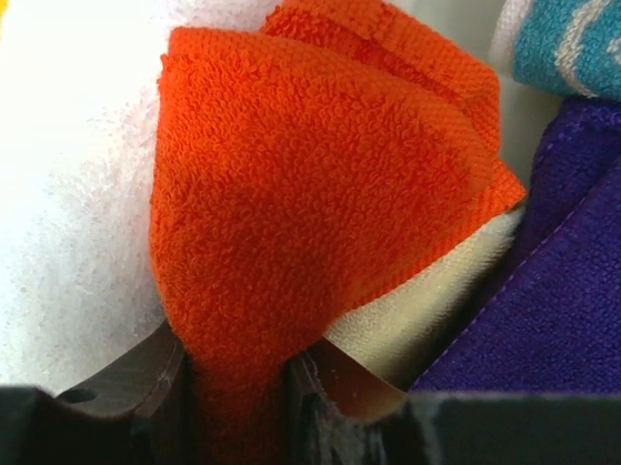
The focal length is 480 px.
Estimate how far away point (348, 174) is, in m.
0.09
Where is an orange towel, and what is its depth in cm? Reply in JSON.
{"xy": [333, 174], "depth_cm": 8.9}
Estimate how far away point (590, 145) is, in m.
0.10
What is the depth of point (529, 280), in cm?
9.8
